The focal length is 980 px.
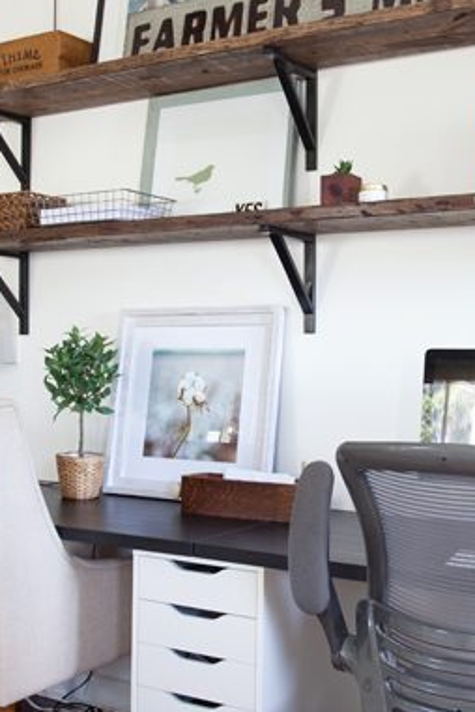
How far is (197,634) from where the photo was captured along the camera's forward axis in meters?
2.13

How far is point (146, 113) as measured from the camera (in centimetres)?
292

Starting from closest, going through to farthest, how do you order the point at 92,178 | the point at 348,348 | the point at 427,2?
1. the point at 427,2
2. the point at 348,348
3. the point at 92,178

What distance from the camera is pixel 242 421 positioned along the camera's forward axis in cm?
263

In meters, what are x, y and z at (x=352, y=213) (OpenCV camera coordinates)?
(0.27, -0.33, 2.25)

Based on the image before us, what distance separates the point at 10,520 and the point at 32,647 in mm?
306

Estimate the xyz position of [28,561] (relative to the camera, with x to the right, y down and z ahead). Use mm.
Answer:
(-460, 455, 2187)

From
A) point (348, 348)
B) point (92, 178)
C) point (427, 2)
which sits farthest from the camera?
point (92, 178)

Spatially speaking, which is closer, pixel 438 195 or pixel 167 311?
pixel 438 195

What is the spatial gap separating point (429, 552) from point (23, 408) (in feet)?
6.31

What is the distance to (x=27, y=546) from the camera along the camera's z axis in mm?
2177

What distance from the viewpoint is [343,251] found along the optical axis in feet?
8.27

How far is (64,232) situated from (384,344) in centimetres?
96

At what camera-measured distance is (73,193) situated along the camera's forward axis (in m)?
3.09

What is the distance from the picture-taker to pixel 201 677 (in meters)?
2.13

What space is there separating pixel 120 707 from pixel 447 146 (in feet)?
6.05

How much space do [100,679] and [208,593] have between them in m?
1.03

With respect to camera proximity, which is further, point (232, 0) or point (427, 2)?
point (232, 0)

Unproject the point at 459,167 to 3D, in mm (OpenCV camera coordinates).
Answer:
(542, -461, 2361)

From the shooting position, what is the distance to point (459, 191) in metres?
2.36

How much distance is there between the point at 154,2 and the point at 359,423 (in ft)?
4.56

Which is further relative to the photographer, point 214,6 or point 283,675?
point 214,6
